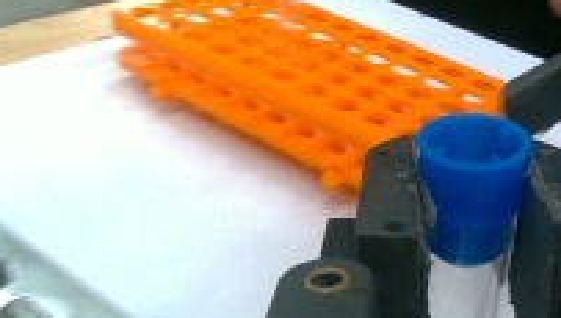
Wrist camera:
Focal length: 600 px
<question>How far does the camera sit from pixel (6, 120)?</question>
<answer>The depth is 39.0 centimeters.</answer>
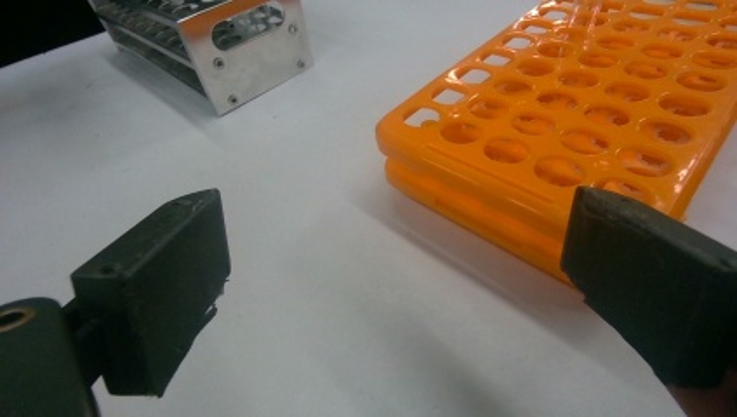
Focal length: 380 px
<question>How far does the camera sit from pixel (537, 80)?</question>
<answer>The depth is 18.7 centimeters.</answer>
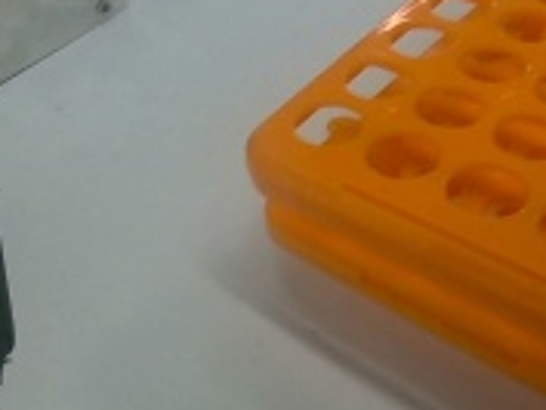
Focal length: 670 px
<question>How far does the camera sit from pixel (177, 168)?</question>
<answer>The depth is 24.6 centimeters.</answer>
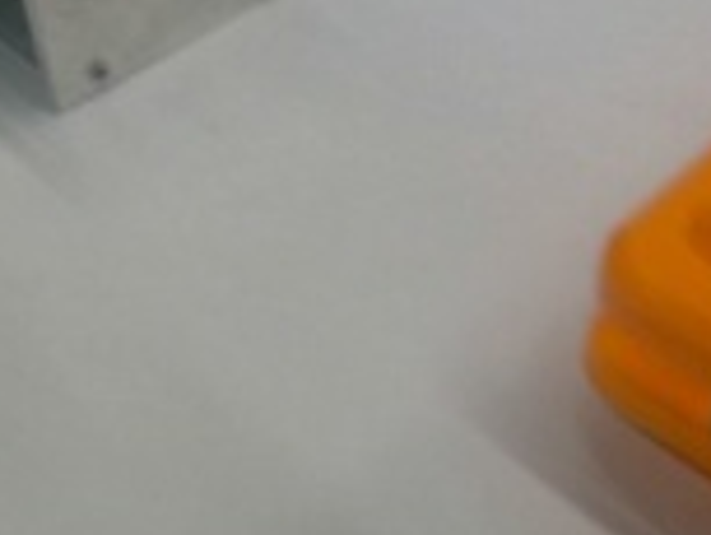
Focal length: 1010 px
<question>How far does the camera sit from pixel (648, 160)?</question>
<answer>The depth is 28.0 centimeters.</answer>
